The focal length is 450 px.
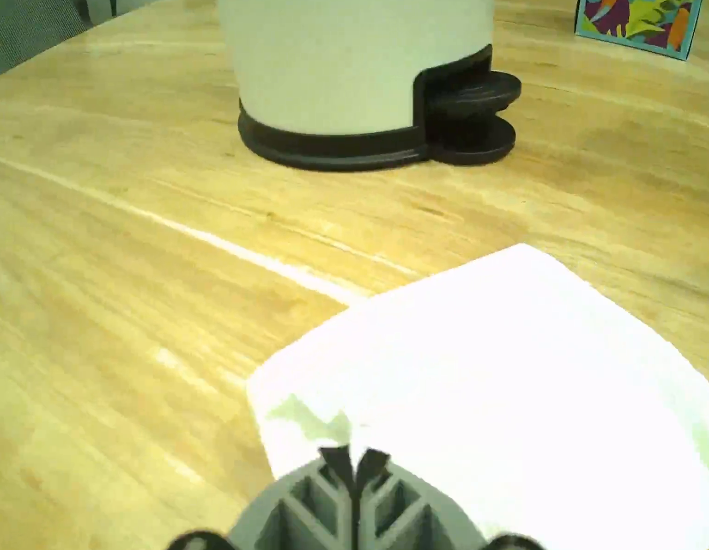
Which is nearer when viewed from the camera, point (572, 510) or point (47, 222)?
point (572, 510)

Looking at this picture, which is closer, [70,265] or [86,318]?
[86,318]

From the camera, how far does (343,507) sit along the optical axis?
87 millimetres

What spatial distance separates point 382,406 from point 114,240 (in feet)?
0.61

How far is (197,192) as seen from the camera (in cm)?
27.2

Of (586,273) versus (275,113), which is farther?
(275,113)

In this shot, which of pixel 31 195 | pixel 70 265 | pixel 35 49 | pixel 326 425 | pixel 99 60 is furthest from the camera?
pixel 35 49

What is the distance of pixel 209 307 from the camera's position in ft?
0.65

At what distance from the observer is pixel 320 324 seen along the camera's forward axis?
0.18m

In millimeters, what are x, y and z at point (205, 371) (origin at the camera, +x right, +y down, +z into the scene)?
(-59, 37, 172)

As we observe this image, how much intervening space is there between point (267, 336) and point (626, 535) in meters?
0.14

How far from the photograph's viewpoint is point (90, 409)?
0.538 feet

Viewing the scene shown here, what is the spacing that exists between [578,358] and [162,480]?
0.15 m

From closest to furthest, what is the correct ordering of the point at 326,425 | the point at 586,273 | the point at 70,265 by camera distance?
the point at 326,425, the point at 586,273, the point at 70,265

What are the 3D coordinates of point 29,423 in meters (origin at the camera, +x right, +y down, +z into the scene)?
(-0.131, 0.056, 0.161)

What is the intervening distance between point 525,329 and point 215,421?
0.12m

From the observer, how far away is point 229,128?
0.33 m

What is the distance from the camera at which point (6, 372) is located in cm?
18.2

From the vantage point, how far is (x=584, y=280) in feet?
0.62

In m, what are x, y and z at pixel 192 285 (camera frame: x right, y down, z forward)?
(-0.076, 0.004, 0.211)

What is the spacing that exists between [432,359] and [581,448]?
0.06 meters

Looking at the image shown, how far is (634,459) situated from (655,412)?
2.0cm

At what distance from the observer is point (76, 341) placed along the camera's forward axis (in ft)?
0.63
